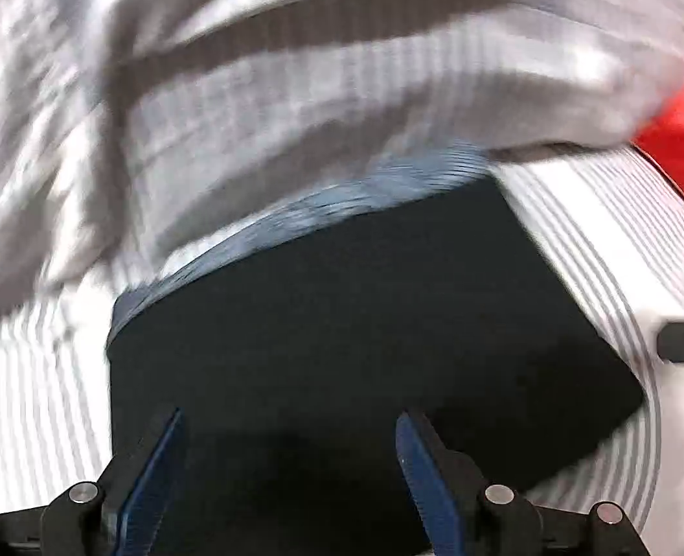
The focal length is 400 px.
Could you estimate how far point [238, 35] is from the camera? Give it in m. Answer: 0.212 m
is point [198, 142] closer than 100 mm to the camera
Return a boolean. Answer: false
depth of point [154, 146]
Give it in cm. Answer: 25.3 cm
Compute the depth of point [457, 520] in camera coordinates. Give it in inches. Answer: 2.6 in
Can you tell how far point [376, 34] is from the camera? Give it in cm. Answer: 23.5 cm
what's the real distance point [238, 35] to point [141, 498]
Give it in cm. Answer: 24.7 cm
